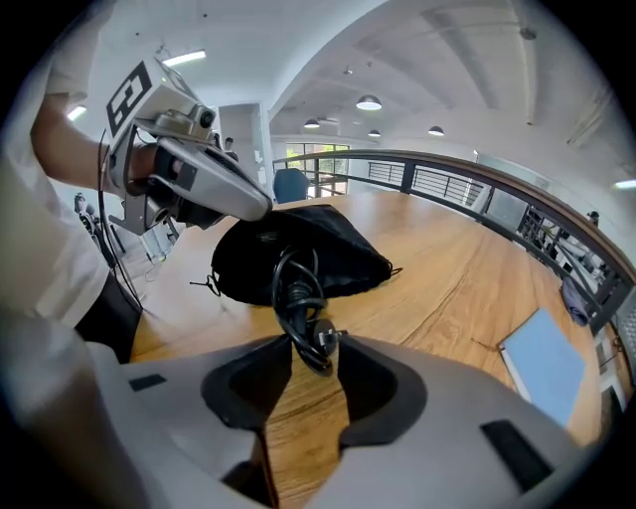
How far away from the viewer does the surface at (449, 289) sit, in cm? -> Close to 17.6 centimetres.
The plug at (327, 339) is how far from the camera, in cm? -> The camera is 9.9 centimetres from the plug at (327, 339).
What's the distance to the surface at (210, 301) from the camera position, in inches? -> Looks like 6.8 inches.
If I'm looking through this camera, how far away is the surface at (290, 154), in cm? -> 470.1 centimetres.
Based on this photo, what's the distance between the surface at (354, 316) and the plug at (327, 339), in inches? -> Around 2.7 inches, point to point.
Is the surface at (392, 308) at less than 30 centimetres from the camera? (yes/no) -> yes
